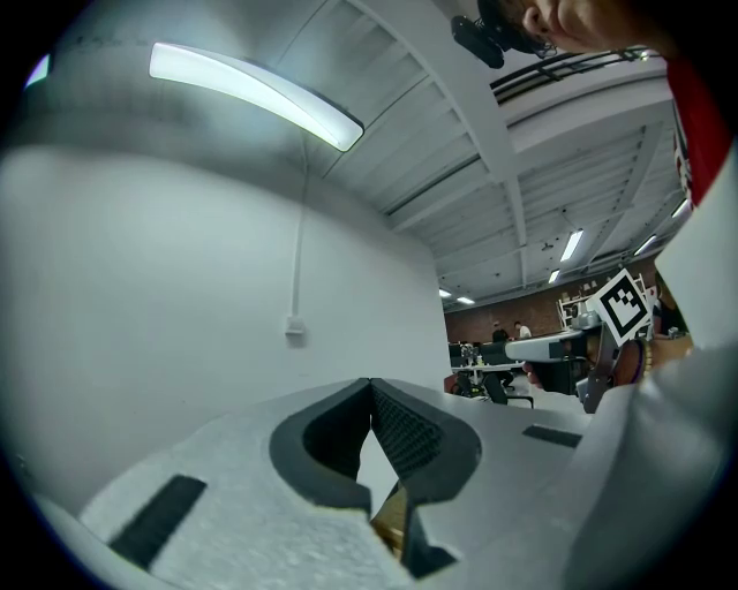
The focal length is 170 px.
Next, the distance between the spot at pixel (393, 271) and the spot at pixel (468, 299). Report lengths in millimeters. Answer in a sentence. The vector from the spot at pixel (393, 271) to the spot at pixel (468, 299) has a length of 3943 mm.
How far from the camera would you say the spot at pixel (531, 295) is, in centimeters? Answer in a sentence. Measured from the camera, the spot at pixel (531, 295) is 415.4 cm away.
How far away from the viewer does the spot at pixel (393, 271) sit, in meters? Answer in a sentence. From where the picture was taken, the spot at pixel (393, 271) is about 1.719 m away.
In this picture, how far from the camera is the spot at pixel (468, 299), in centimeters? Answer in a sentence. The camera sees the spot at pixel (468, 299) at a depth of 462.6 cm.
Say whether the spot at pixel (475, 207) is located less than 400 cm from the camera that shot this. Yes.
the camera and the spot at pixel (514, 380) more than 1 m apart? Yes.
